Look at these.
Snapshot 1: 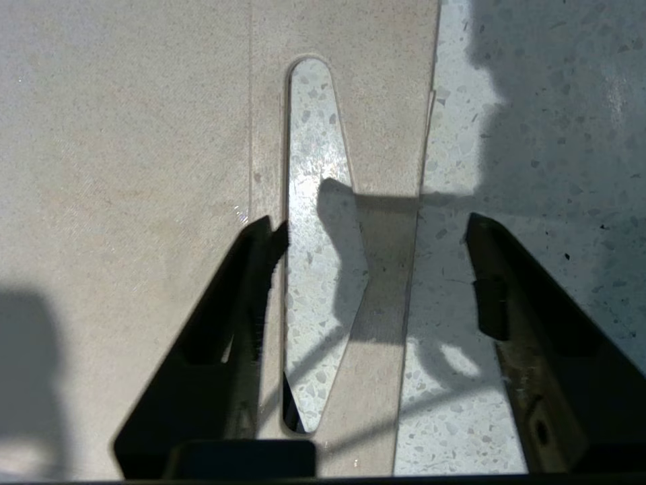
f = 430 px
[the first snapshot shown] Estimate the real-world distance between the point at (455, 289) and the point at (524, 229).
3.3 centimetres
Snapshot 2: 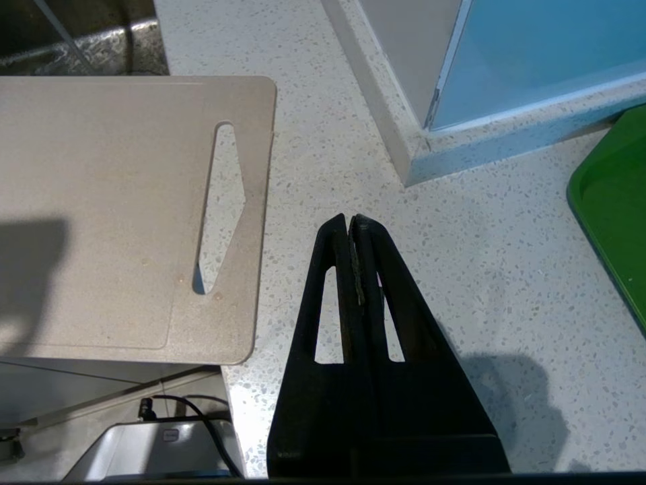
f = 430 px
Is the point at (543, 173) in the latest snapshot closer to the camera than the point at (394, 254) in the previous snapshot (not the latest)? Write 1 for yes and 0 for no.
0
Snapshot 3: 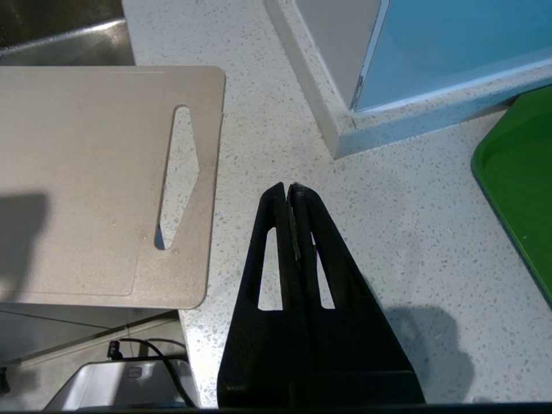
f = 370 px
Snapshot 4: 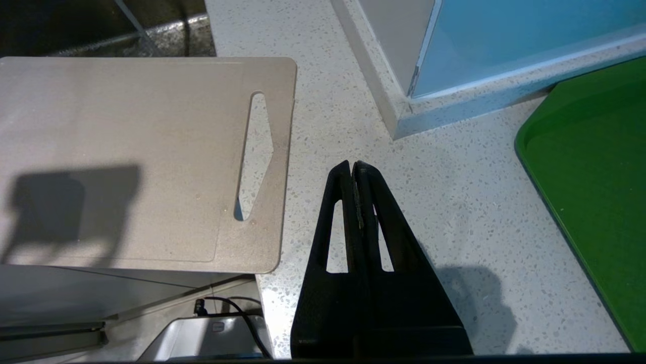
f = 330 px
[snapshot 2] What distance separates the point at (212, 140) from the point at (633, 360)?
38.4 centimetres
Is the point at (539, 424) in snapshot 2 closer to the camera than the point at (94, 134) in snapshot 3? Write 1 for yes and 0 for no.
1
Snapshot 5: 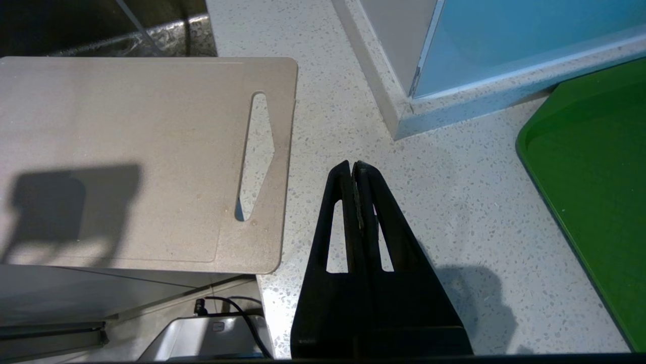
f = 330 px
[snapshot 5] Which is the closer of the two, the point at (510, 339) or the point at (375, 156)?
the point at (510, 339)
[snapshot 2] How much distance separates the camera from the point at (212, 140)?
39.5 centimetres
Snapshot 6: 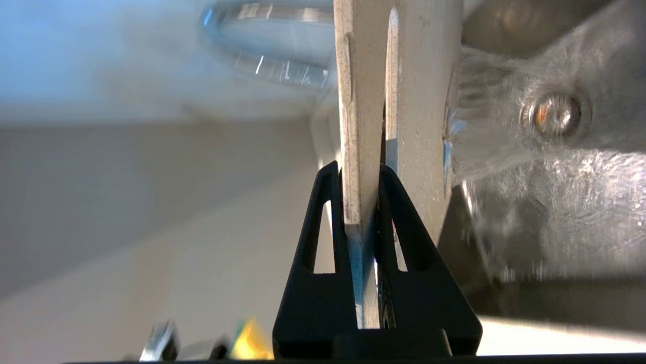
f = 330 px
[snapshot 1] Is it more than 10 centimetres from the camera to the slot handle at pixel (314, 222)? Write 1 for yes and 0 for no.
1
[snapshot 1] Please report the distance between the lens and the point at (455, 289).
15.9 centimetres
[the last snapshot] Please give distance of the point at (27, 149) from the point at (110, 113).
15.7 centimetres
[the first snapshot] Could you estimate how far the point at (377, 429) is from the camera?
17.9 centimetres
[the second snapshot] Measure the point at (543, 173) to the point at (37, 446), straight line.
125.8 centimetres
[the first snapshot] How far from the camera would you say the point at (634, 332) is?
15.0 centimetres
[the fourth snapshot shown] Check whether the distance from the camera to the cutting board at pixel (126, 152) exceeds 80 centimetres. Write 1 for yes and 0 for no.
0
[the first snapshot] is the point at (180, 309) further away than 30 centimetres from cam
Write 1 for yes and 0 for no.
0
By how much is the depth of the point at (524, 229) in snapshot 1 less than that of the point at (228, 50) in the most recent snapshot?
38.2 centimetres
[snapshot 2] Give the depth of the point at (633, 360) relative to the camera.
32.4 centimetres
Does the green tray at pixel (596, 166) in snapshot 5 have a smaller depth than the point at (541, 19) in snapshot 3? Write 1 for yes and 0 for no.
0
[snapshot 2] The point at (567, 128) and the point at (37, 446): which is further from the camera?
the point at (37, 446)
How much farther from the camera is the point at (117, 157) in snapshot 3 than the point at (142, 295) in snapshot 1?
19.6 centimetres
